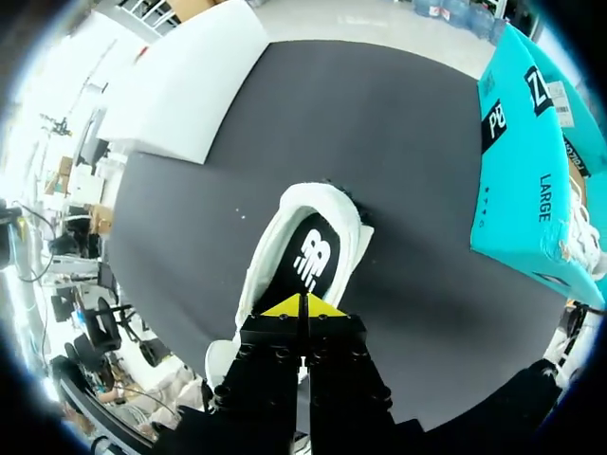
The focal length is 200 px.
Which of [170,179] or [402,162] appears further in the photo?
[170,179]

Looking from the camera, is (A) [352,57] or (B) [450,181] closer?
(B) [450,181]

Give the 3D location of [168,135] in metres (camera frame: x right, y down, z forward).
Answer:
(-0.187, -0.121, 0.208)

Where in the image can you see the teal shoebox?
(531, 161)

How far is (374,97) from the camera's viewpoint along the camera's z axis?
0.752 ft

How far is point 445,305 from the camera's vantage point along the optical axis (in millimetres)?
188

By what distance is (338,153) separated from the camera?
0.781ft

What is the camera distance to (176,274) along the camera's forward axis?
0.981 ft

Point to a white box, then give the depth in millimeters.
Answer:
[181,85], 186 millimeters

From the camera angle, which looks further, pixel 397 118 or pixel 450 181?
pixel 397 118

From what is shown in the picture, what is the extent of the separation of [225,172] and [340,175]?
0.171 meters

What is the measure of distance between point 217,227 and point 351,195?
7.61 inches

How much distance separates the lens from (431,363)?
182 millimetres

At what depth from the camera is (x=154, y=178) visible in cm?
34.4

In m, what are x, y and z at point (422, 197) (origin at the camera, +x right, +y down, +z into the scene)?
(0.138, -0.031, 0.206)

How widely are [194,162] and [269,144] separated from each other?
13.7 cm

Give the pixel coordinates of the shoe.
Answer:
[270,248]

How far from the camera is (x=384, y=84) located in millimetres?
225

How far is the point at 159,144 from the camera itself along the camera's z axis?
202 millimetres

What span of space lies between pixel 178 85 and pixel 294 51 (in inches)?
8.79
